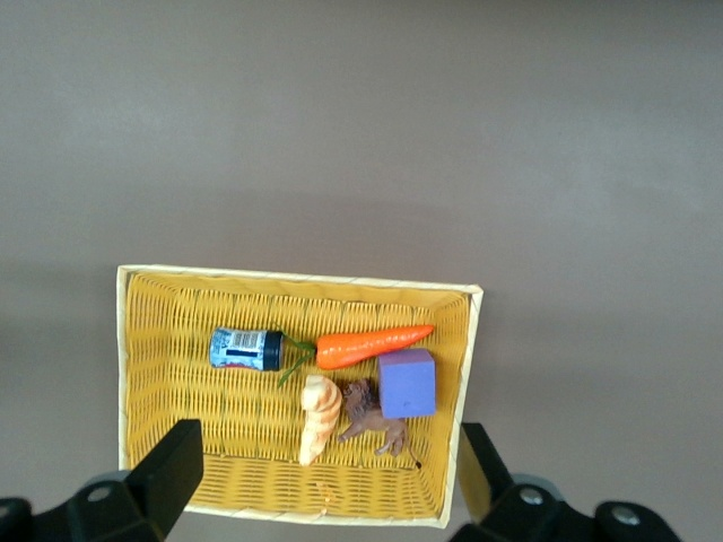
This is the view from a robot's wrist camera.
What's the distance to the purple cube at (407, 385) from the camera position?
19 in
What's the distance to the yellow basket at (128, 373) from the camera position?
19 in
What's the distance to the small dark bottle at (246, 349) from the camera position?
19 in
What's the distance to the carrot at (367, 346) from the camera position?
20 in
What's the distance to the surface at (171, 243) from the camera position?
20 in
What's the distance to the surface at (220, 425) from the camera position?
22 in
